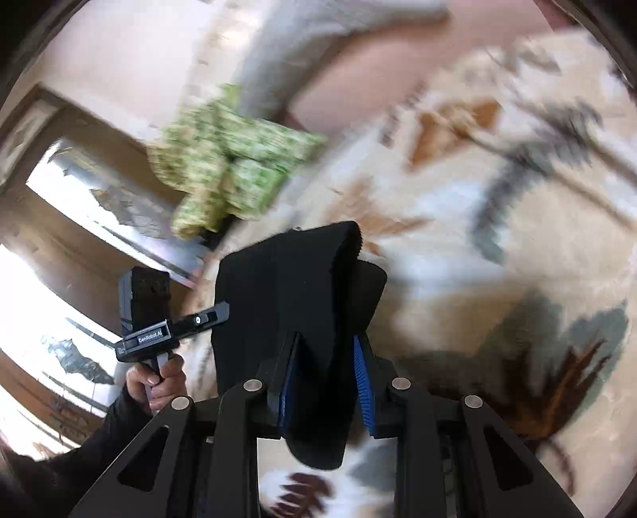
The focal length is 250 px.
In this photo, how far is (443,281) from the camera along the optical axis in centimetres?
15.3

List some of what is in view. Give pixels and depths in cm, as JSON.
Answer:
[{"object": "blanket", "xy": [498, 239], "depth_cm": 13.1}, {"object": "green patterned cloth", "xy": [231, 163], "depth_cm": 57.8}]

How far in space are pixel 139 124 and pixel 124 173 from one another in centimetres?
33.1

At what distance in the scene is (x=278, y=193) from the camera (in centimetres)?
55.2

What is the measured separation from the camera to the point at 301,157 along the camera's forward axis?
0.49 metres

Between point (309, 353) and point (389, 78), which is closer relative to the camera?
point (309, 353)

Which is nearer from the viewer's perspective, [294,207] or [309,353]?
[309,353]

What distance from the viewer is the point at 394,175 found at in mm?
256

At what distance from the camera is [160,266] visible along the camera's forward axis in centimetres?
110.5

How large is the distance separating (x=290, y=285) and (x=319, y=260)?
0.02 m

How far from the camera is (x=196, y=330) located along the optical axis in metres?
0.23

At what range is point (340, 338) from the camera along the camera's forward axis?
0.10 meters

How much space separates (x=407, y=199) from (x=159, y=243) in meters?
1.32

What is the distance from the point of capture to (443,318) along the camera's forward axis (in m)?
0.14

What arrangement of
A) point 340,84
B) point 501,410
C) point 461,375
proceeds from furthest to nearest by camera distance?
point 340,84, point 461,375, point 501,410

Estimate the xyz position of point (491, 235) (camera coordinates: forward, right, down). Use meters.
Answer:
(0.136, 0.112, -0.026)

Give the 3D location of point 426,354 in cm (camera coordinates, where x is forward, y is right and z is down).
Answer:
(13.7, 6.3, 4.9)

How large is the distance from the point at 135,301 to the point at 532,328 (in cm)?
35.8
